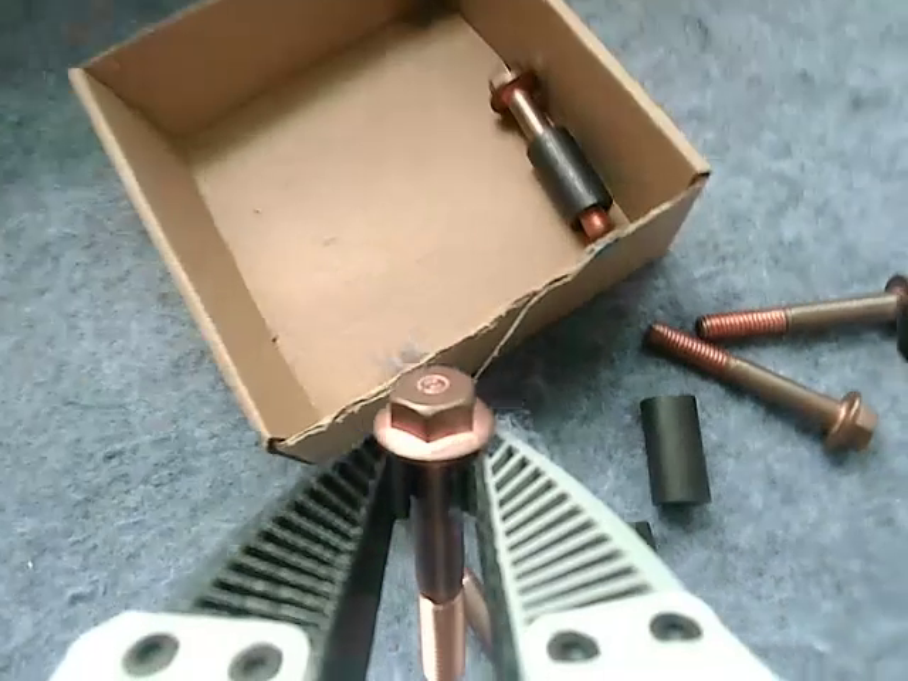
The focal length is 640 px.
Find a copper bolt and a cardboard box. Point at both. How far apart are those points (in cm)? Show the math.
Copper bolt: at (433, 414), depth ≈ 10.8 cm
Cardboard box: at (213, 298), depth ≈ 20.0 cm
Gap across the image ≈ 7.6 cm
Depth gap = 20.0 - 10.8 = 9.2 cm
Distance = sqrt(gap across the image^2 + depth gap^2) = sqrt(7.6^2 + 9.2^2) = 11.9 cm
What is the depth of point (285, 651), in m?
0.072
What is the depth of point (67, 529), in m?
0.227
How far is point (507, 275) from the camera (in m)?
0.238
